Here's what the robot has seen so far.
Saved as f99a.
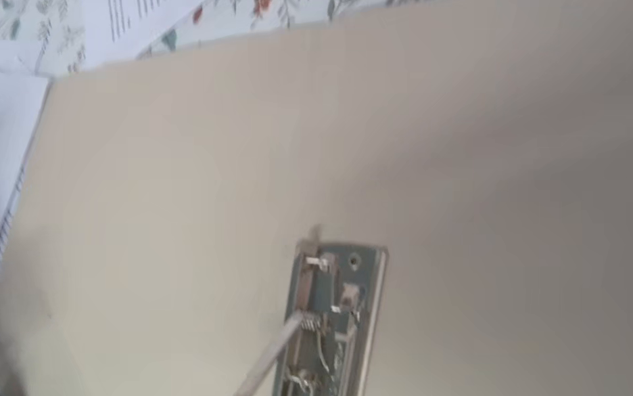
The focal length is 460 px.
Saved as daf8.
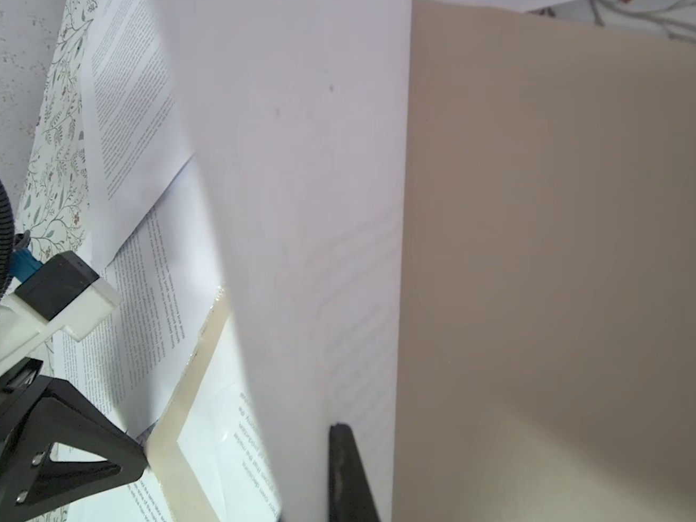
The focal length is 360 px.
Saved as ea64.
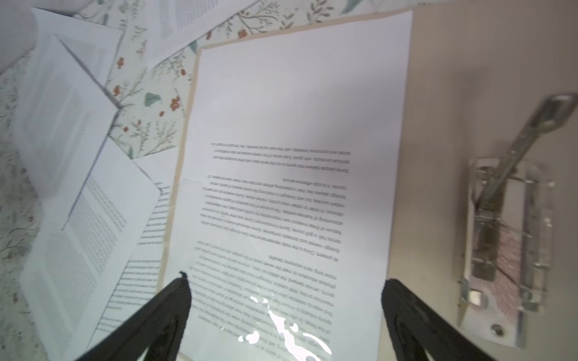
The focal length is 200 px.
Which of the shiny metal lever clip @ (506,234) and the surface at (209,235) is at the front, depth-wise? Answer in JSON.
{"answer": "shiny metal lever clip @ (506,234)"}
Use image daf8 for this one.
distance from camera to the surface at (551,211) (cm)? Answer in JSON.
{"answer_cm": 12.6}
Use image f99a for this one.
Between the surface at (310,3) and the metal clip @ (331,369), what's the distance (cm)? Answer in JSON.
{"answer_cm": 17.5}
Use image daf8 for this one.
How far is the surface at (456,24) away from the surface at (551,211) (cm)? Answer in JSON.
{"answer_cm": 8.7}
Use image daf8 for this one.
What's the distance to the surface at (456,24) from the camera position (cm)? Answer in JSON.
{"answer_cm": 15.2}
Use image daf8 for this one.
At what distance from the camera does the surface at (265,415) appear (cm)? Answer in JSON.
{"answer_cm": 19.1}
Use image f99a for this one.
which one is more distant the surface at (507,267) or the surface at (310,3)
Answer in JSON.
{"answer": "surface at (310,3)"}
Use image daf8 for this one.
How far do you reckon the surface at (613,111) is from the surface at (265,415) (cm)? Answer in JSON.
{"answer_cm": 19.2}
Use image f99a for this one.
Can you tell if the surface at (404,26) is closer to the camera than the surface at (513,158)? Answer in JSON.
{"answer": false}
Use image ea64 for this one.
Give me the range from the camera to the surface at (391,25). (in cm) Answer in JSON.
{"answer_cm": 15.8}
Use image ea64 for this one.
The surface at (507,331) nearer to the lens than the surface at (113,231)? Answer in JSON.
{"answer": true}
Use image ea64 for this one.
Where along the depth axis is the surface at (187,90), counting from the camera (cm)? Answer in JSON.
{"answer_cm": 23.6}
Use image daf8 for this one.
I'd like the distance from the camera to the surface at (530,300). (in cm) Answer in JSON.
{"answer_cm": 12.7}
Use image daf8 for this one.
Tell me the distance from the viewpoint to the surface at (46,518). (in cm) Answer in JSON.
{"answer_cm": 34.4}
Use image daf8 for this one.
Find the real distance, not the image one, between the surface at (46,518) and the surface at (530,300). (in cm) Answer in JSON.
{"answer_cm": 47.4}
